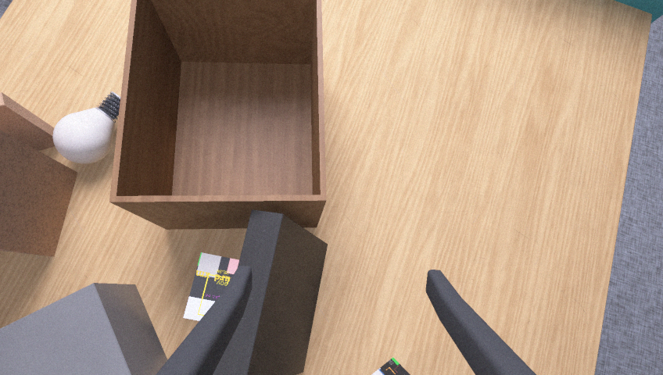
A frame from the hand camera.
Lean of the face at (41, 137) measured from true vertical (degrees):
0
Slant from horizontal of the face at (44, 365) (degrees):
0
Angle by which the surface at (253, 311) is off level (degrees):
20
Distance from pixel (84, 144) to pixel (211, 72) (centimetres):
16.6
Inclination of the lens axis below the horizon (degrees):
75
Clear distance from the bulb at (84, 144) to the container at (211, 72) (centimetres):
4.2
